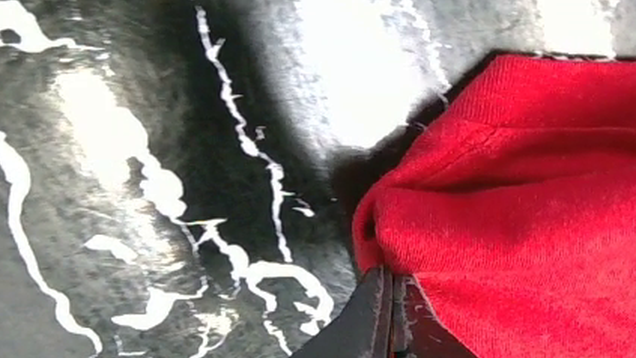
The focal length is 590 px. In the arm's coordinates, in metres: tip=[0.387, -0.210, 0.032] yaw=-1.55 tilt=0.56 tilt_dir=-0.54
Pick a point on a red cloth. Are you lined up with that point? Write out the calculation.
Red cloth: pixel (618, 226)
Where the gripper would land: (373, 254)
Gap right in the image ≈ 0.057 m
Gap up in the image ≈ 0.015 m
Image right, in the arm's axes = (cos(yaw), sin(yaw)) = (cos(-1.55), sin(-1.55)) = (0.021, -1.000)
Image up, in the arm's axes = (-sin(yaw), cos(yaw)) = (1.000, 0.021)
Move = gap right × image right + gap up × image up = 0.057 × (0.021, -1.000) + 0.015 × (1.000, 0.021) = (0.016, -0.057) m
New position = tip + move = (0.387, -0.210) + (0.016, -0.057) = (0.403, -0.267) m
Distance to move = √(0.016² + (-0.057)²) = 0.059 m
Lined up (within 0.02 m)? 0.059 ≥ 0.02, so no
